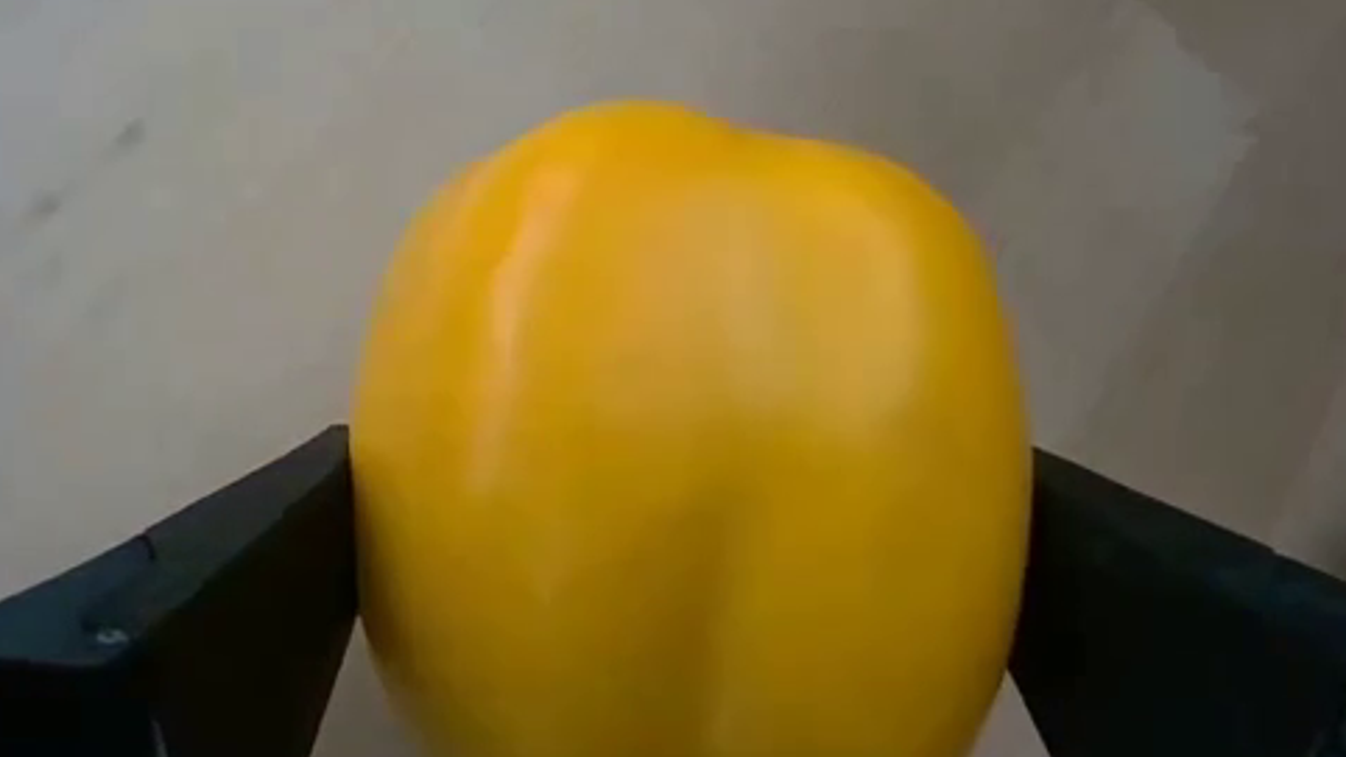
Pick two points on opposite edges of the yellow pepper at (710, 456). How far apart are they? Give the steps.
Actual span: about 6.6 cm
Endpoints: (353, 456), (1031, 456)
Apparent span = 1031 - 353 = 678 px
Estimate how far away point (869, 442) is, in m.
0.08
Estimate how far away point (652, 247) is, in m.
0.08
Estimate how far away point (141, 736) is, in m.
0.06
